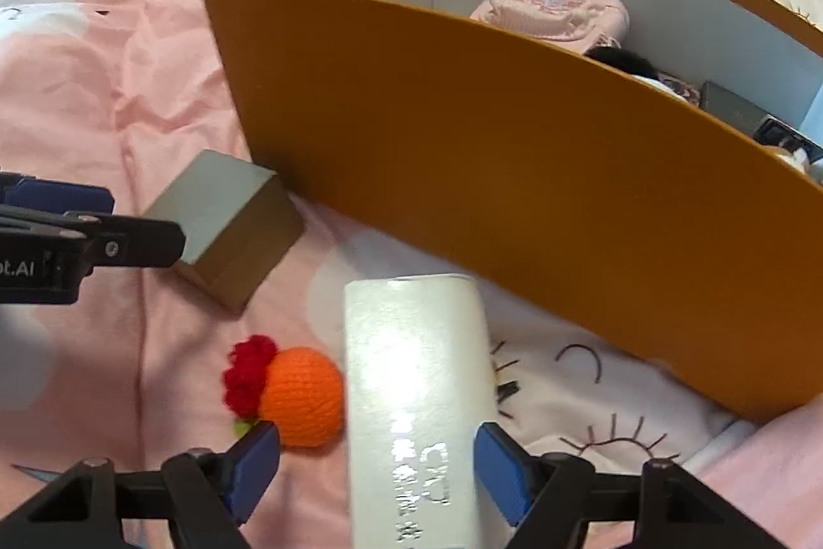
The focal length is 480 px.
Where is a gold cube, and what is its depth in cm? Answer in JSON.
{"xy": [228, 226], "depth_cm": 20.4}
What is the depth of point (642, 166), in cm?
11.7
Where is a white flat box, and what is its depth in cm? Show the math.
Position in the image: (413, 399)
Endpoints: (347, 424), (494, 420)
Size in the image = √((494 - 347)² + (424 - 420)²) = 147 px
Physical size ≈ 5.1 cm
Distance = focal length × physical size / size in the image = 480 × 5.1 / 147 = 16.7 cm
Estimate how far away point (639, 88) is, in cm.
9.9
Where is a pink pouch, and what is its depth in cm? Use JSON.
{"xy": [547, 10], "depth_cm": 23.1}
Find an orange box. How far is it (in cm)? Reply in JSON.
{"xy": [547, 188], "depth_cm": 14.6}
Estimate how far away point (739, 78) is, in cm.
22.1
